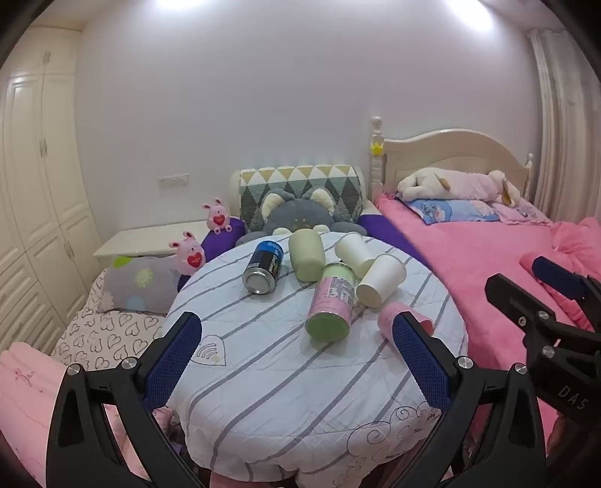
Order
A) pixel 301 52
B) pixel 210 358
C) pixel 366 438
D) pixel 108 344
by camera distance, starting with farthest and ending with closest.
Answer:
pixel 301 52, pixel 108 344, pixel 210 358, pixel 366 438

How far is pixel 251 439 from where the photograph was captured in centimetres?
19.8

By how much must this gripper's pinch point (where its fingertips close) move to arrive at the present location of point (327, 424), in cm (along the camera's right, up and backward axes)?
(3.7, -17.1, -7.9)

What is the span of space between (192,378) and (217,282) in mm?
235

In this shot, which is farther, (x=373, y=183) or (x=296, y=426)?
(x=373, y=183)

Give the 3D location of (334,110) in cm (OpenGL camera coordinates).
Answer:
(22.3, 77.7, -113.9)

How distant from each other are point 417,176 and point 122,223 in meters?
2.098

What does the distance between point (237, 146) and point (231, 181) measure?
0.721ft

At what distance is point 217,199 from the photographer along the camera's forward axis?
1.040m

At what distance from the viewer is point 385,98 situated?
3.573ft

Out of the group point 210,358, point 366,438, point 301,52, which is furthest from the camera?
point 301,52

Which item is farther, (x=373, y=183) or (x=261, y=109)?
(x=373, y=183)

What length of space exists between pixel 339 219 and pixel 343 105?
67.1 centimetres

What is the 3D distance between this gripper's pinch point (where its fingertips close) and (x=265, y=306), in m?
0.288

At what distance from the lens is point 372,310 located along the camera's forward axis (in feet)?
1.242

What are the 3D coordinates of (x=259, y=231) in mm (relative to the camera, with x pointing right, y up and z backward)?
(-180, 81, -1159)

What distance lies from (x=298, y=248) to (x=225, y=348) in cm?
24.5

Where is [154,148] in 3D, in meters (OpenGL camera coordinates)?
(-0.907, 0.634, -1.199)

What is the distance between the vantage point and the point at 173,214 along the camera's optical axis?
1.433 meters

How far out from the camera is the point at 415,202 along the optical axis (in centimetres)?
113.5

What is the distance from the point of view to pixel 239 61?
3.192 feet

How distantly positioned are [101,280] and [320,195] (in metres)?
1.416

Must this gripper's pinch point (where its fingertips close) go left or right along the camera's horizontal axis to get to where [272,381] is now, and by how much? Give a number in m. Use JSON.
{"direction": "left", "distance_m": 0.030}

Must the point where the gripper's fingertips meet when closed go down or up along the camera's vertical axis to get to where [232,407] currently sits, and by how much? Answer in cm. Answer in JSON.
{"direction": "down", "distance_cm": 16.5}

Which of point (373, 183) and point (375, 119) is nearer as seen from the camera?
point (375, 119)

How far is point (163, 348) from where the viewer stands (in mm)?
74

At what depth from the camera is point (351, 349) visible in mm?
311
